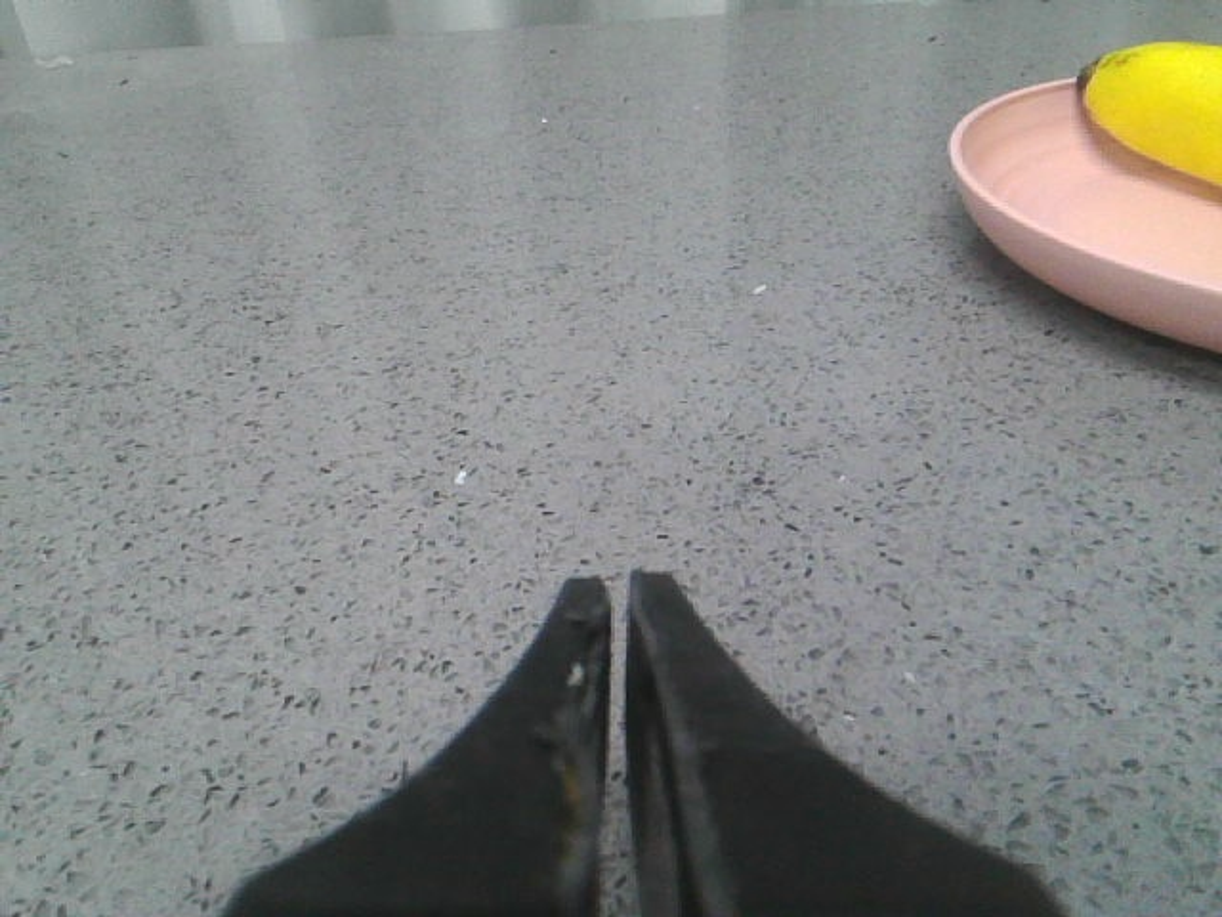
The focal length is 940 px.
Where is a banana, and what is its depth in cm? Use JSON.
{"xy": [1152, 94], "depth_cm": 31.8}
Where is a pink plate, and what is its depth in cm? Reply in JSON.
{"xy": [1104, 224], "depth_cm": 30.6}
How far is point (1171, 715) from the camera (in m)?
0.16
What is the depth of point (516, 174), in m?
0.40
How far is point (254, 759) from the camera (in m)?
0.16
